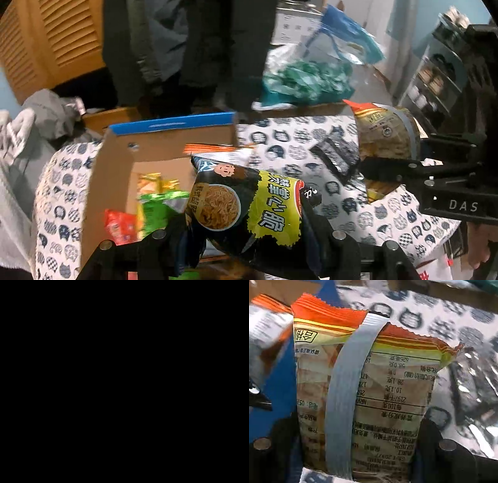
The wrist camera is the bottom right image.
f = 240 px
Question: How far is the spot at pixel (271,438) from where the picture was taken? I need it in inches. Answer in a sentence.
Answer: Measured from the camera, the spot at pixel (271,438) is 3.3 inches away.

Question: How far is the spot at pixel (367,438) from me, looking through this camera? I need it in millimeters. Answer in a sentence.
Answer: The depth of the spot at pixel (367,438) is 85 millimeters.

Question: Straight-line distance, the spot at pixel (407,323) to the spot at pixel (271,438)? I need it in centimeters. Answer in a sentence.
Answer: The spot at pixel (271,438) lies at a distance from the spot at pixel (407,323) of about 29.5 centimeters.

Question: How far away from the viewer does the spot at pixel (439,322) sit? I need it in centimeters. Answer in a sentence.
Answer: From the lens, the spot at pixel (439,322) is about 34.2 centimeters away.

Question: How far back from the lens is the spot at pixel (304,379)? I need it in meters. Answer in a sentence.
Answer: From the viewpoint of this photo, the spot at pixel (304,379) is 0.083 meters away.

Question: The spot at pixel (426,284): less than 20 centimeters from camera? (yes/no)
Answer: No

